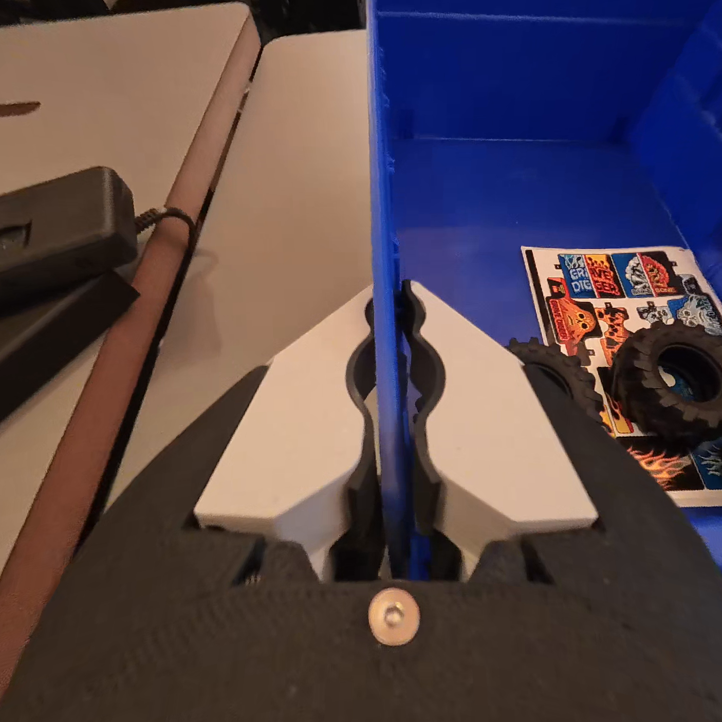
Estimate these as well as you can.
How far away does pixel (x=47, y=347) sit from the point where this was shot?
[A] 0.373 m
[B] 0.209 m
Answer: [B]
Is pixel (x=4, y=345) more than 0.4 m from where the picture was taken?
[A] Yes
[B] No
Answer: [B]
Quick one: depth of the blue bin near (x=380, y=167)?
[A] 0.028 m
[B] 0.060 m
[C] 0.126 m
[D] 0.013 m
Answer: [C]
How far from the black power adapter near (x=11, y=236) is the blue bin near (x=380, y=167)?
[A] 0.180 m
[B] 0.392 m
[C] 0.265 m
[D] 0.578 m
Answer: [A]
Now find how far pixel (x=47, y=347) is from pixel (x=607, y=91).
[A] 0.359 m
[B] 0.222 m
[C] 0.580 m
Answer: [A]
